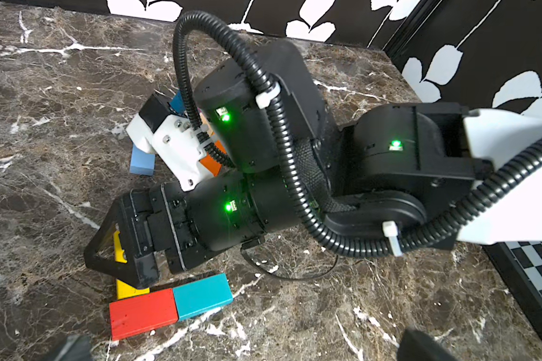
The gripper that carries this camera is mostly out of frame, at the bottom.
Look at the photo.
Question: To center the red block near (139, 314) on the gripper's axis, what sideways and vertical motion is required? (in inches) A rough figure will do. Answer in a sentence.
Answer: Aligning the claw with the red block near (139, 314) in the gripper's frame takes 4 in to the left and 6 in down.

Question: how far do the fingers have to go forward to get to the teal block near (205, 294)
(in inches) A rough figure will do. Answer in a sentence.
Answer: The teal block near (205, 294) lies ahead of the gripper tips, along the gripper axis, by 7 in.

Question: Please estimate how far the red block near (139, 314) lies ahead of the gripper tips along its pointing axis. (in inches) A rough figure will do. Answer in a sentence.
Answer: In the pointing direction, the distance still to close between the jaws and the red block near (139, 314) is 6 in.

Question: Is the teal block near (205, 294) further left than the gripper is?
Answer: yes

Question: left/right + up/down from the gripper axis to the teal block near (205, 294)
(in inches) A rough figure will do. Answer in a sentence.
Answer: The sideways and vertical offset from the gripper's axis to the teal block near (205, 294) is 1 in to the left and 7 in down.

